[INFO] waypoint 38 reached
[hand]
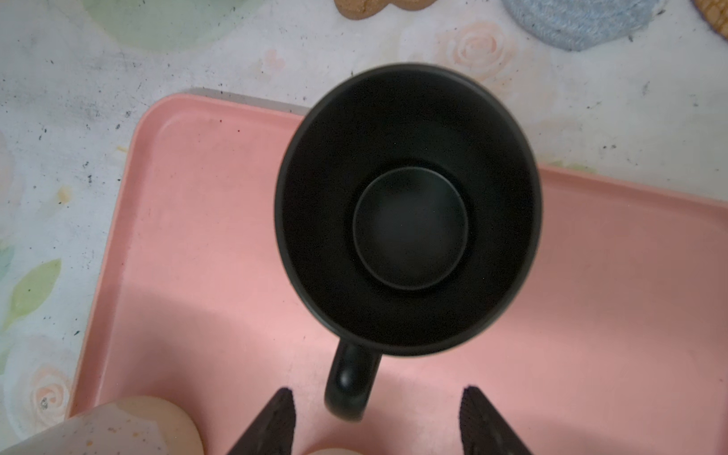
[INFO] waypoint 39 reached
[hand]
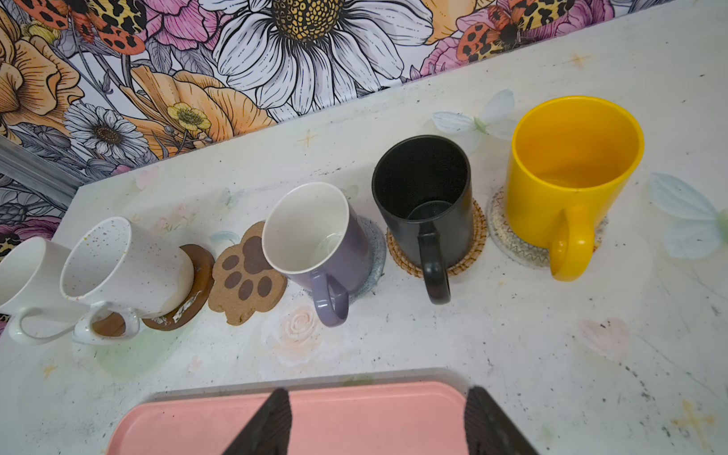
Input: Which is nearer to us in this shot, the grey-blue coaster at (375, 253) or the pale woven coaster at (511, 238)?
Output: the pale woven coaster
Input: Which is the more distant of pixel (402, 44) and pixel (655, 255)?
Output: pixel (402, 44)
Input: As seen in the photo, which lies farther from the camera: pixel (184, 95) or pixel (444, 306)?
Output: pixel (184, 95)
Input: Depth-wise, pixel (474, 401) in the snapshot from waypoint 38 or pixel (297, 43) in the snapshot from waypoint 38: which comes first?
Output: pixel (474, 401) in the snapshot from waypoint 38
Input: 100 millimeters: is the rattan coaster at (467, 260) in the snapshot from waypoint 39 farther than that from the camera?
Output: yes
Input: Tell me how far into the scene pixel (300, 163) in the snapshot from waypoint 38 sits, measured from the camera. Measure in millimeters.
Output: about 101 millimeters
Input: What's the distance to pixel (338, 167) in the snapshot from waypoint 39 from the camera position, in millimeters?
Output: about 423 millimeters
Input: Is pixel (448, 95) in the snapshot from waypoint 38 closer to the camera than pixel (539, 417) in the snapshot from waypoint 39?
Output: yes
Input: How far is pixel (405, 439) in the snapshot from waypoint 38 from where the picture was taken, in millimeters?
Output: about 176 millimeters
